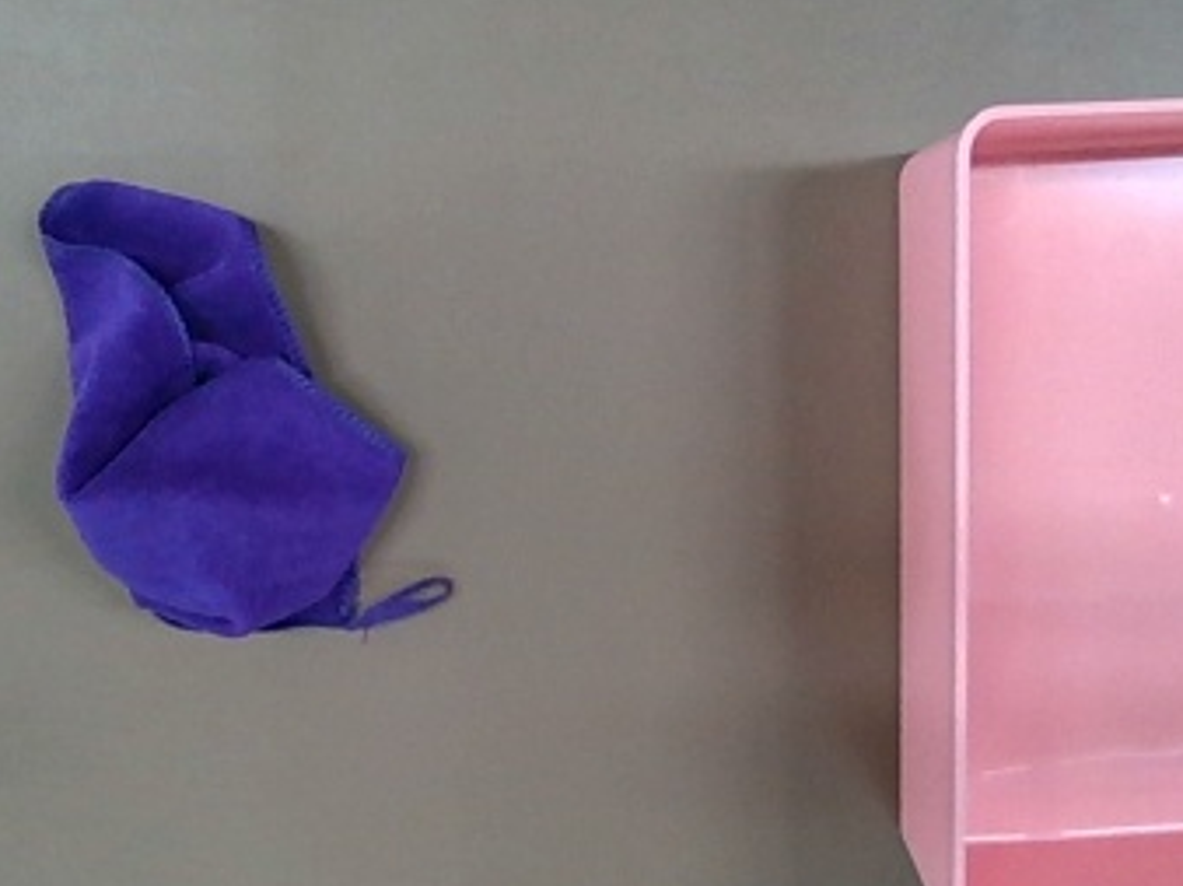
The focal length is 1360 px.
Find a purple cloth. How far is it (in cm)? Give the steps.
Location: (204, 453)
Endpoints: (50, 205), (328, 625)
Span in pixels = sqrt((328 - 50)**2 + (625 - 205)**2) = 504 px
Physical span ~ 20.3 cm
Distance from the camera = focal length * physical span / span in pixels = 1360 * 20.3 / 504 = 54.8 cm
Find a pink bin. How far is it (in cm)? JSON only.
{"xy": [922, 548], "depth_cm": 53.4}
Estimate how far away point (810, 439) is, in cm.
56.6
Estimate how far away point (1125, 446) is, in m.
0.567
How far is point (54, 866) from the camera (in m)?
0.600
